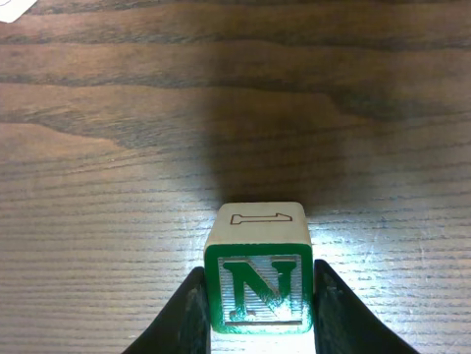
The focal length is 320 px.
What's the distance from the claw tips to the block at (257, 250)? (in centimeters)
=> About 1.5 cm
